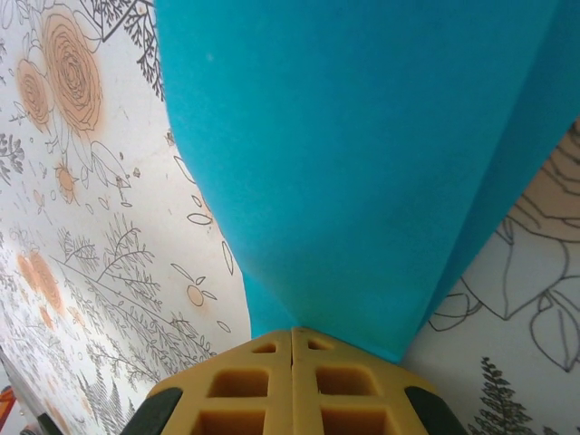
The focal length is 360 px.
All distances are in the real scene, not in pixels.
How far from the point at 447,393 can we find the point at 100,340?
200mm

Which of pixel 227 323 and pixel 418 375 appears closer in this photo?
pixel 418 375

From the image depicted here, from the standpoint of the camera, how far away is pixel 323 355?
0.076 meters

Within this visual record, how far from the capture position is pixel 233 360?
0.243 ft

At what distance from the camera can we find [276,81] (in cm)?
5.9

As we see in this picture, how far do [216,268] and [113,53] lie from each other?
70 millimetres

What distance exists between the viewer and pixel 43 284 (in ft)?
0.814

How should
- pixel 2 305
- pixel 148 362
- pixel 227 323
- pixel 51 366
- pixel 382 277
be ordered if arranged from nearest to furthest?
pixel 382 277
pixel 227 323
pixel 148 362
pixel 51 366
pixel 2 305

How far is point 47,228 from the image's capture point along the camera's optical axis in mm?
200

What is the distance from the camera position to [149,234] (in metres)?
0.126

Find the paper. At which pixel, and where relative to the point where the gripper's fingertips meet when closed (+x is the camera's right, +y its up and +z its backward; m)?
(362, 163), offset (0.011, 0.043, 0.034)

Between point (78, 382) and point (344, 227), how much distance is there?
1.012 ft

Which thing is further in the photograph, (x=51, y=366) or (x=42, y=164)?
(x=51, y=366)

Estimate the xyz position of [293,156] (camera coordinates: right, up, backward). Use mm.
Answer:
(0, 11, -65)

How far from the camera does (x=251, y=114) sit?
0.064 meters

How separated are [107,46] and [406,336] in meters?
0.113

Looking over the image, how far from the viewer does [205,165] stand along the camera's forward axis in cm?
7.7

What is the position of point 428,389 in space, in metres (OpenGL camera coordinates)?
(0.025, -0.031, -0.064)
